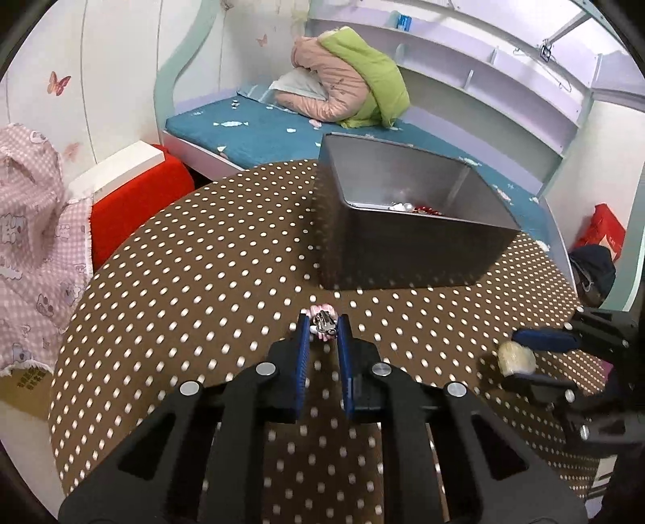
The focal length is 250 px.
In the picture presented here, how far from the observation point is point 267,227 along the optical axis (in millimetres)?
190

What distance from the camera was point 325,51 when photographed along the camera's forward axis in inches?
35.54

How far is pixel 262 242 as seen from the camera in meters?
0.179

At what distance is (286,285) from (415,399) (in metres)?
0.112

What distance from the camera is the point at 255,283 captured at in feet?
0.515

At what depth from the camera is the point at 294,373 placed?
3.10 inches

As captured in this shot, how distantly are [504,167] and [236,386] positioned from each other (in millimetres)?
1727

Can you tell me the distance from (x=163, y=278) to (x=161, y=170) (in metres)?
0.960

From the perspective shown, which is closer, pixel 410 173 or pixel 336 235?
pixel 336 235

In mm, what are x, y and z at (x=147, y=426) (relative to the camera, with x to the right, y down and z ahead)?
(-50, 47, 44)

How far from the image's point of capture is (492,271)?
0.665 ft

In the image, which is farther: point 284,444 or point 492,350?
point 492,350

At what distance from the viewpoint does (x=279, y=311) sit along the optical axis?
146 mm

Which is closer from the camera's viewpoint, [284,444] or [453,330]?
[284,444]

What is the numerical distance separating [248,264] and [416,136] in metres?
1.417

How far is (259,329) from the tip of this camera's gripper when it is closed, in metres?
0.037

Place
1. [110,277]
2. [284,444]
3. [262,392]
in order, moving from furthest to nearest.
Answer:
1. [110,277]
2. [284,444]
3. [262,392]

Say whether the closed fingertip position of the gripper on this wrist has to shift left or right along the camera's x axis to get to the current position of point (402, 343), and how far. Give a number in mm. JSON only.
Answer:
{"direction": "right", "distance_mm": 50}

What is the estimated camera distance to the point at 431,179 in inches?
8.04

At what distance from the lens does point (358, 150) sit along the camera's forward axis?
0.173 meters

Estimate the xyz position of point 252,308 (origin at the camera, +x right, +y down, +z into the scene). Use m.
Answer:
(-0.042, 0.030, 0.144)

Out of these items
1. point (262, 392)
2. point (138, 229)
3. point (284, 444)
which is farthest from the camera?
point (138, 229)

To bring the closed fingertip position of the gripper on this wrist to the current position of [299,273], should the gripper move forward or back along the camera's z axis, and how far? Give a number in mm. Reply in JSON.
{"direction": "forward", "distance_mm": 36}

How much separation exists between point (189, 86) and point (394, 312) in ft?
4.735

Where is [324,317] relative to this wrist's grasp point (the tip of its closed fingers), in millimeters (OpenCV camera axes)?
(1, -3, 3)

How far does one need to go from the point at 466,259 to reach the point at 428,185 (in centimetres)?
9.2

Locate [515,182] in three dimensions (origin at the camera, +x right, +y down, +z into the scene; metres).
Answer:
(1.236, -0.491, 1.169)
